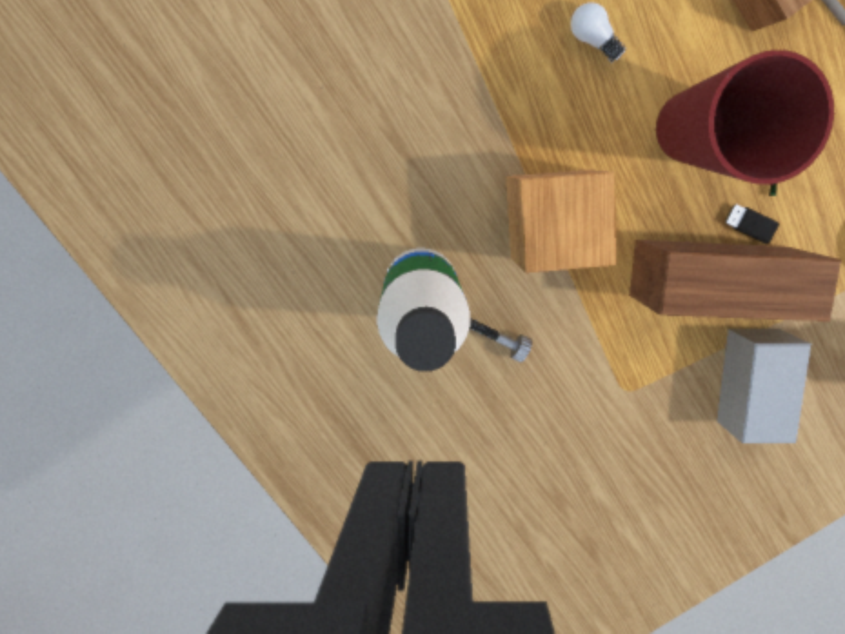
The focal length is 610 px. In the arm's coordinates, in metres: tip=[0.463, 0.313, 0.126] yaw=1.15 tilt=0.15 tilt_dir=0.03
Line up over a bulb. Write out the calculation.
Bulb: at (596, 29)
Where the gripper would land: (413, 348)
Offset right in the picture ≈ 0.118 m
Offset up in the picture ≈ 0.170 m
Picture right, in the arm's axes = (cos(yaw), sin(yaw)) = (cos(1.15), sin(1.15)) = (0.408, 0.913)
Picture up, in the arm's axes = (-sin(yaw), cos(yaw)) = (-0.913, 0.408)
Move = offset right × picture right + offset up × picture up = 0.118 × (0.408, 0.913) + 0.170 × (-0.913, 0.408) = (-0.107, 0.177) m
New position = tip + move = (0.463, 0.313) + (-0.107, 0.177) = (0.356, 0.490) m
Distance to move = √((-0.107)² + 0.177²) = 0.207 m
Lined up already (within 0.02 m)? 0.207 ≥ 0.02, so no
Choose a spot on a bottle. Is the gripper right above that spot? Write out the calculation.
Bottle: at (424, 306)
Where the gripper would land: (413, 348)
Offset right in the picture ≈ 0.006 m
Offset up in the picture ≈ 0.017 m
Picture right, in the arm's axes = (cos(yaw), sin(yaw)) = (cos(1.15), sin(1.15)) = (0.408, 0.913)
Picture up, in the arm's axes = (-sin(yaw), cos(yaw)) = (-0.913, 0.408)
Move = offset right × picture right + offset up × picture up = 0.006 × (0.408, 0.913) + 0.017 × (-0.913, 0.408) = (-0.013, 0.012) m
New position = tip + move = (0.463, 0.313) + (-0.013, 0.012) = (0.450, 0.325) m
Distance to move = √((-0.013)² + 0.012²) = 0.018 m
Lined up (within 0.02 m)? 0.018 < 0.02, so yes
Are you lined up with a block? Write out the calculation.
Block: at (562, 220)
Where the gripper would land: (413, 348)
Offset right in the picture ≈ 0.092 m
Offset up in the picture ≈ 0.054 m
Picture right, in the arm's axes = (cos(yaw), sin(yaw)) = (cos(1.15), sin(1.15)) = (0.408, 0.913)
Picture up, in the arm's axes = (-sin(yaw), cos(yaw)) = (-0.913, 0.408)
Move = offset right × picture right + offset up × picture up = 0.092 × (0.408, 0.913) + 0.054 × (-0.913, 0.408) = (-0.012, 0.106) m
New position = tip + move = (0.463, 0.313) + (-0.012, 0.106) = (0.451, 0.419) m
Distance to move = √((-0.012)² + 0.106²) = 0.107 m
Lined up (within 0.02 m)? 0.107 ≥ 0.02, so no
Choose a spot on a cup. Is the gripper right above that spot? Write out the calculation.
Cup: at (751, 118)
Where the gripper would land: (413, 348)
Offset right in the picture ≈ 0.219 m
Offset up in the picture ≈ 0.116 m
Picture right, in the arm's axes = (cos(yaw), sin(yaw)) = (cos(1.15), sin(1.15)) = (0.408, 0.913)
Picture up, in the arm's axes = (-sin(yaw), cos(yaw)) = (-0.913, 0.408)
Move = offset right × picture right + offset up × picture up = 0.219 × (0.408, 0.913) + 0.116 × (-0.913, 0.408) = (-0.017, 0.247) m
New position = tip + move = (0.463, 0.313) + (-0.017, 0.247) = (0.446, 0.560) m
Distance to move = √((-0.017)² + 0.247²) = 0.248 m
Lined up (within 0.02 m)? 0.248 ≥ 0.02, so no
